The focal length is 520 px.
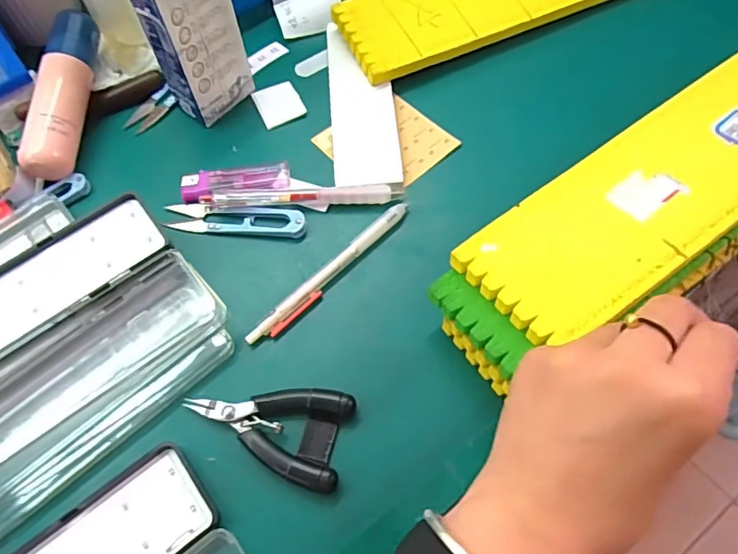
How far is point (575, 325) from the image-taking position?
274mm

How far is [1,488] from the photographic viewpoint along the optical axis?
0.27m

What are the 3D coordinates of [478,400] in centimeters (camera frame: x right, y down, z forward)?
(6.2, 7.1, 30.9)

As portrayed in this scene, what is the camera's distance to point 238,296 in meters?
0.34

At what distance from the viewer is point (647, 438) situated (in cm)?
20.3

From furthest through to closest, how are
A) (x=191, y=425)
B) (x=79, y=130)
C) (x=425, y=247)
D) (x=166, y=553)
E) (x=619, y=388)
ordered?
(x=79, y=130)
(x=425, y=247)
(x=191, y=425)
(x=166, y=553)
(x=619, y=388)

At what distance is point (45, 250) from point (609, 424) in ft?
1.08

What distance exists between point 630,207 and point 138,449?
1.014 feet

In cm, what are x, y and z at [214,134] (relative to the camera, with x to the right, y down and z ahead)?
(-13.2, -12.1, 43.7)

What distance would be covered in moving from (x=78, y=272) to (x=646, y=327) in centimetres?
31.2

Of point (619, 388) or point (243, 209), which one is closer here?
point (619, 388)

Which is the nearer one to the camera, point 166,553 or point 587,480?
point 587,480

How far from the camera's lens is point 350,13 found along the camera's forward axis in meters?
0.42

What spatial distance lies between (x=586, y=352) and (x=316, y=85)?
324 millimetres

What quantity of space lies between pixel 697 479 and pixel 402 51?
94.7cm

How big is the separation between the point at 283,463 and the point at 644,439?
17.1 centimetres

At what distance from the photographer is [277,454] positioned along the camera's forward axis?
286 millimetres

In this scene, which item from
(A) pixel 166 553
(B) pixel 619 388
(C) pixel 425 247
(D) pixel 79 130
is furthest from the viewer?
(D) pixel 79 130

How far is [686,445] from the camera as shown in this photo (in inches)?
7.99

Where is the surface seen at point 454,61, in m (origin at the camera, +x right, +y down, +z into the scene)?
(0.067, -0.173, 0.428)

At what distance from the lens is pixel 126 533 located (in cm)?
27.0

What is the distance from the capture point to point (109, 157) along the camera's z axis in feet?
1.32

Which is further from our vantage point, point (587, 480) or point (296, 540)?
point (296, 540)
